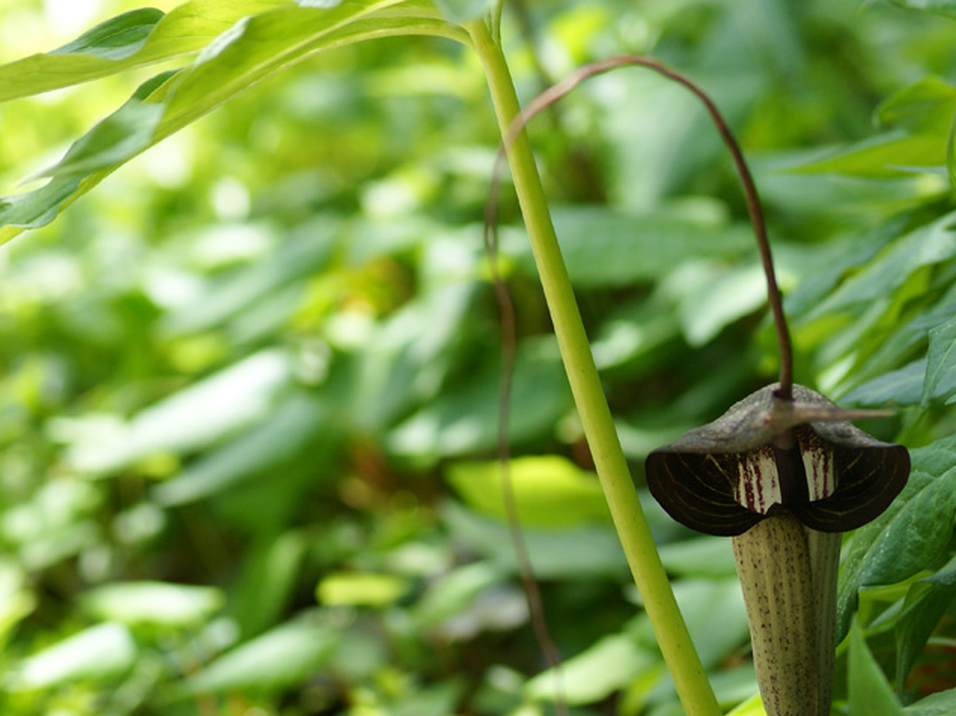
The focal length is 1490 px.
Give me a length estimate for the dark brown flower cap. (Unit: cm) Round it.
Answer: ~5 cm
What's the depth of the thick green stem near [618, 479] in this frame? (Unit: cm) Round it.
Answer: ~33 cm
